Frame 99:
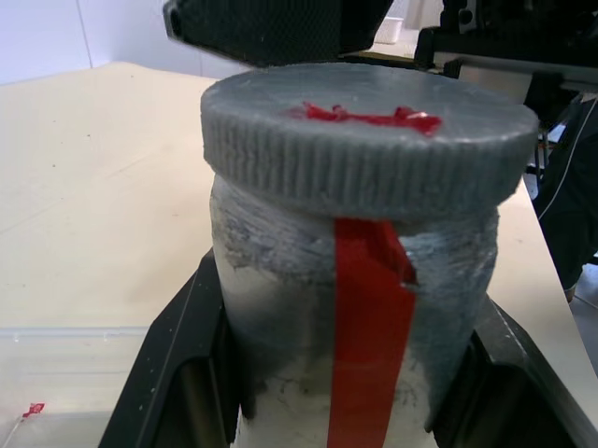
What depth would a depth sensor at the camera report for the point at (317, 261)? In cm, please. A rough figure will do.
5
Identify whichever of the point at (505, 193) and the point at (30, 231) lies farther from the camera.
point at (30, 231)
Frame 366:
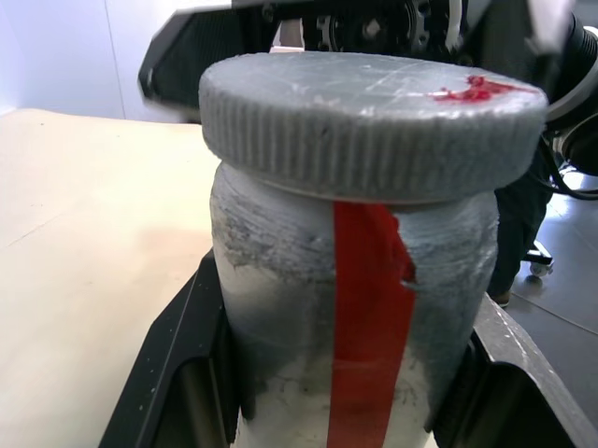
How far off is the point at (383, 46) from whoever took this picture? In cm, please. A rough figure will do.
12
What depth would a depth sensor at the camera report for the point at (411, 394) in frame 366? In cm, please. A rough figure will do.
6
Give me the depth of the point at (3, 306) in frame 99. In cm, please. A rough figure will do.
20
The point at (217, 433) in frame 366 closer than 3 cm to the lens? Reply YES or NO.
NO
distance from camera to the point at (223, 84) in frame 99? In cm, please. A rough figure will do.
6
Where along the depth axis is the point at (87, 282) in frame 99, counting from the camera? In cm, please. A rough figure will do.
22
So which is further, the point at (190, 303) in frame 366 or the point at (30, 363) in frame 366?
point at (30, 363) in frame 366
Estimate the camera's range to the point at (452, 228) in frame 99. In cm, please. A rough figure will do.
5
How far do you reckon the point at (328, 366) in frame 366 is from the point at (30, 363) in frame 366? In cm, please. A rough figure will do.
22
